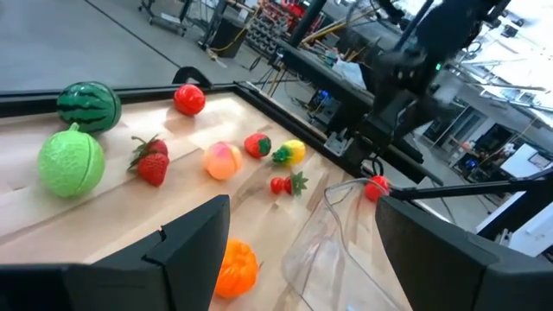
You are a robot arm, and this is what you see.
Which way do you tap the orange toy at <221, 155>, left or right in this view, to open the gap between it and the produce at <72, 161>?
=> right
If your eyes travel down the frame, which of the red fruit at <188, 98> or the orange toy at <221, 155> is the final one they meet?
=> the orange toy
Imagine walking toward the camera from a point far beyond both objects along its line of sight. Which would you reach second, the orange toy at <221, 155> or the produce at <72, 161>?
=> the produce
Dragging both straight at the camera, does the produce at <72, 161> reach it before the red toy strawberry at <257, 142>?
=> yes
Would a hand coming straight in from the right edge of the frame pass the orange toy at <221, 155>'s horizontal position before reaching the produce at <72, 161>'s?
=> yes
